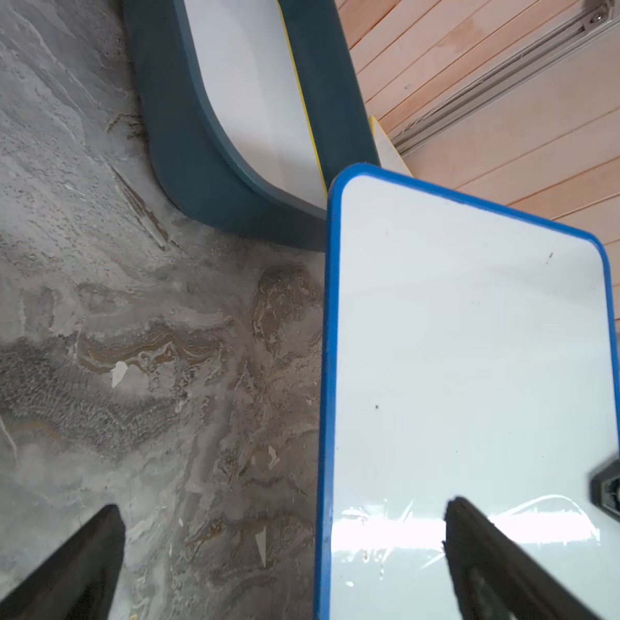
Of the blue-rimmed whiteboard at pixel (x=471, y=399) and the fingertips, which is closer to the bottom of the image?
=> the fingertips
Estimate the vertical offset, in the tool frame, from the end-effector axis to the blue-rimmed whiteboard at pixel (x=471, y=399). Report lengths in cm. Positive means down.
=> 2.6
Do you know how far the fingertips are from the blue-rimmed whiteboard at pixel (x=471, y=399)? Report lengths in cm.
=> 12.5
